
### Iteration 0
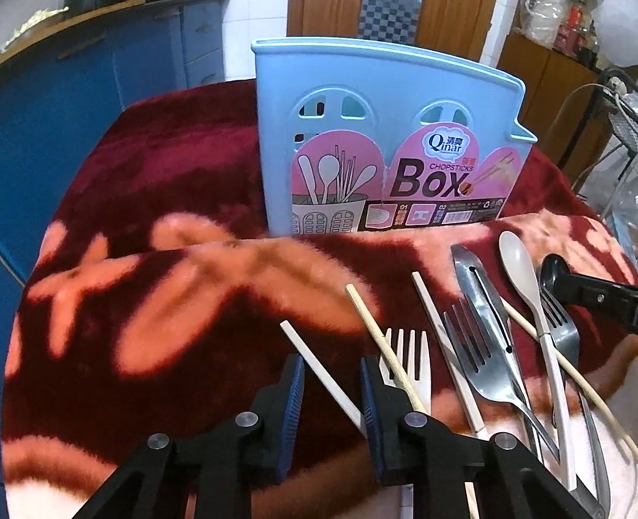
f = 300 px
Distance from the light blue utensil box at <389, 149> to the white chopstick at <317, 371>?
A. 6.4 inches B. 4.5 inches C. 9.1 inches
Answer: B

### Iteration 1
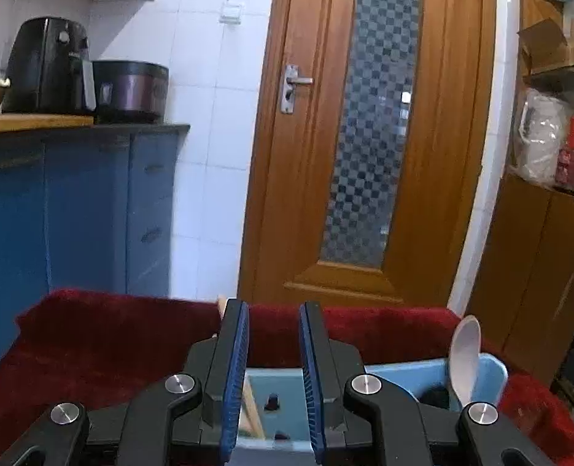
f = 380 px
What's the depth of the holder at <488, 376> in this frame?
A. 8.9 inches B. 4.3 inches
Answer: A
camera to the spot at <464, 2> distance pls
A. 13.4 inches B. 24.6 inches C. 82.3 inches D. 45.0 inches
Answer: D
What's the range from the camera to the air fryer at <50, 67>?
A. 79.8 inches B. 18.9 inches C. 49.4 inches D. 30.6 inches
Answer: D
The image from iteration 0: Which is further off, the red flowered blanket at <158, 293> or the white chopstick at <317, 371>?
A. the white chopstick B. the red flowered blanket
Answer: B
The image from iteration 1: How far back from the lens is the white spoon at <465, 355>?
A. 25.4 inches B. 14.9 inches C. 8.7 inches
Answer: C
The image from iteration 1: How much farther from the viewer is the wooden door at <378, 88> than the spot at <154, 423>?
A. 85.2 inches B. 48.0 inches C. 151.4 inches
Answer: B
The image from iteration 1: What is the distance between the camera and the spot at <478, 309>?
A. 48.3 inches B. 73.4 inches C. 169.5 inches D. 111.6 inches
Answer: A
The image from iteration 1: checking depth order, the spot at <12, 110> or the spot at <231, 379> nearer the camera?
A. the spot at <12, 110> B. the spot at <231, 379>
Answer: B
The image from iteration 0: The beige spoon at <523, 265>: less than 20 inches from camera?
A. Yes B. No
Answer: A
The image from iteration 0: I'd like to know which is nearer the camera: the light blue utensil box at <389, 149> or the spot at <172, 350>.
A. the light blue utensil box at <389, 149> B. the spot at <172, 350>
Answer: B
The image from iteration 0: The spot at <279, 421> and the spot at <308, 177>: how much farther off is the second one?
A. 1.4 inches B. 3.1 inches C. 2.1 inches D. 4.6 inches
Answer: B
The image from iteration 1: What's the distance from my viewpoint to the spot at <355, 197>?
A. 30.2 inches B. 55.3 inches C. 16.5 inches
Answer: B
